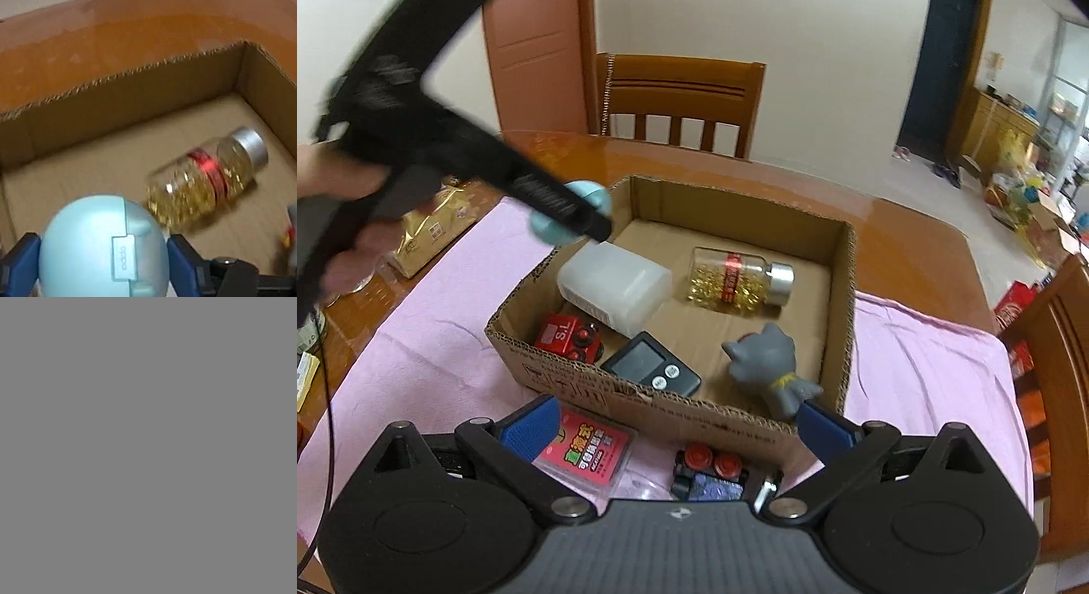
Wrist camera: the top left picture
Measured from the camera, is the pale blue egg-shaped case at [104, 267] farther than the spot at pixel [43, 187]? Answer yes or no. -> no
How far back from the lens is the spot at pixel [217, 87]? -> around 36.5 centimeters
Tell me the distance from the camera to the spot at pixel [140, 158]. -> around 32.8 centimeters
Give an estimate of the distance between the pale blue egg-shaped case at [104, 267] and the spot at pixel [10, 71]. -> around 33.5 centimeters
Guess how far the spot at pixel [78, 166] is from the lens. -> around 31.9 centimeters
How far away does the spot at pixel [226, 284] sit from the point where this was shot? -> around 9.3 centimeters
